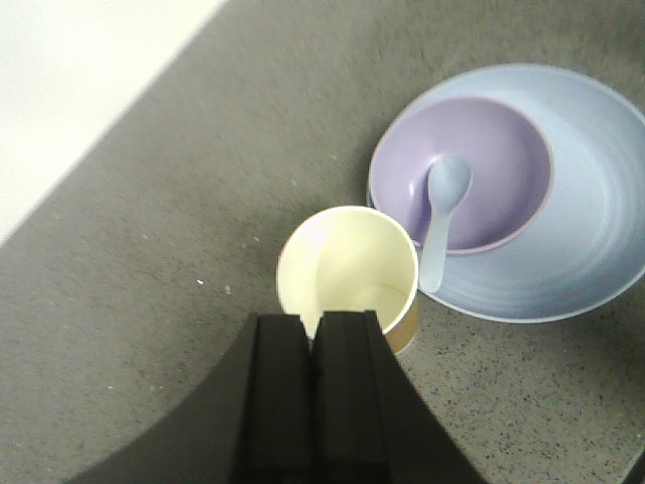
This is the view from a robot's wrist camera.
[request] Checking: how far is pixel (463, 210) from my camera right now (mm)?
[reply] Pixel (463, 210) sits about 419 mm away.
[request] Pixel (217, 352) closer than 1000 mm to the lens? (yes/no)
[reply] Yes
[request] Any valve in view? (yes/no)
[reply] No
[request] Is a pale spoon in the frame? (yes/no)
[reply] Yes
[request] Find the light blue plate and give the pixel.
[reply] (595, 232)
